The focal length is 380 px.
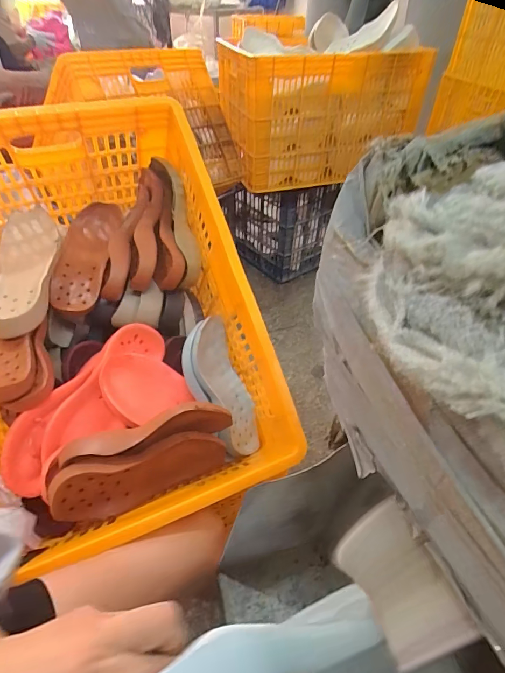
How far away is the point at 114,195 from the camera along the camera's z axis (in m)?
0.84

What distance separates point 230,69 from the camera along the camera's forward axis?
129.6 centimetres

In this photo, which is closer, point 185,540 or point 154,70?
point 185,540

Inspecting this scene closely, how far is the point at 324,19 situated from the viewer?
3.721 ft

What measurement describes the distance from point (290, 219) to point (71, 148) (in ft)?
3.14

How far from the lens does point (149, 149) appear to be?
0.74m

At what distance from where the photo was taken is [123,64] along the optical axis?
1.03 metres

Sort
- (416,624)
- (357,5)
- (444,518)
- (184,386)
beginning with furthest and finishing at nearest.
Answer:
1. (357,5)
2. (184,386)
3. (416,624)
4. (444,518)

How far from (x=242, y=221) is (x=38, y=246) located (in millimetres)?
1191

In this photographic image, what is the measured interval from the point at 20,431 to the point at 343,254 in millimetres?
605

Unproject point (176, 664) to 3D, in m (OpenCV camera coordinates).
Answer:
(-0.039, 0.168, 0.195)

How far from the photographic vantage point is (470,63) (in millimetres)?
1298

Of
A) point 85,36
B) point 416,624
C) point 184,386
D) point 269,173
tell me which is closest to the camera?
point 416,624

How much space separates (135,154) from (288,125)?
0.61 metres

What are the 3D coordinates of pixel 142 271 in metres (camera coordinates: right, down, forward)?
(-0.208, -0.123, 0.722)

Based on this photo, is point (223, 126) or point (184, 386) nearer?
point (184, 386)

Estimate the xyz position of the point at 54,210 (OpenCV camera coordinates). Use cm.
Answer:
(-42.3, -26.8, 81.3)

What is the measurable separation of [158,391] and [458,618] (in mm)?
560

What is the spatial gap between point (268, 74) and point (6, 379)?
1.01 m

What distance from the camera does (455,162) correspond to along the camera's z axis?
224mm

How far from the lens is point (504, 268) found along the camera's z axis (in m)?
0.12

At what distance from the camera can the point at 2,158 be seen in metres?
0.65

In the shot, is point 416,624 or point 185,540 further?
point 185,540
